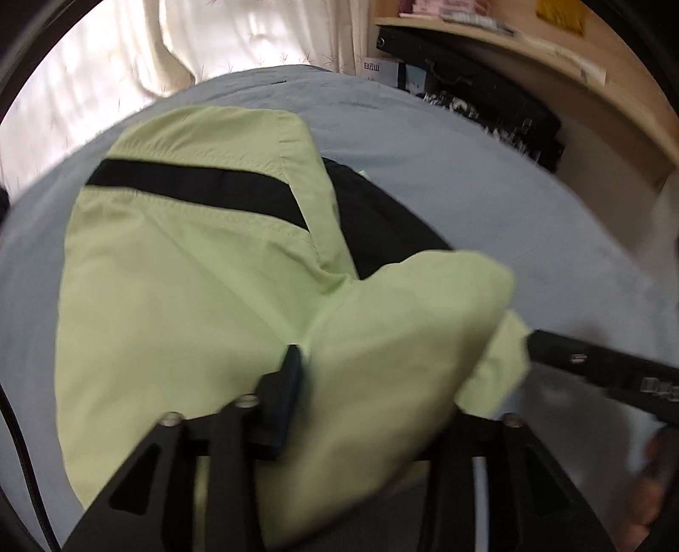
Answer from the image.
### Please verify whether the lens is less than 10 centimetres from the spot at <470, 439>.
Yes

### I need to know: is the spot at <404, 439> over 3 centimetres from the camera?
Yes

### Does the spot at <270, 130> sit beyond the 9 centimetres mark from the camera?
Yes

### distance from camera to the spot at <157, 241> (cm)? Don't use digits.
Thirteen centimetres

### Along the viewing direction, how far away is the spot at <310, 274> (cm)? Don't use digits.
Fourteen centimetres

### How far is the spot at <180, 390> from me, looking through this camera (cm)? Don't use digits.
Ten centimetres

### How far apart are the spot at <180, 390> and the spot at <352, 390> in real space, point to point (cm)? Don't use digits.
Eight centimetres

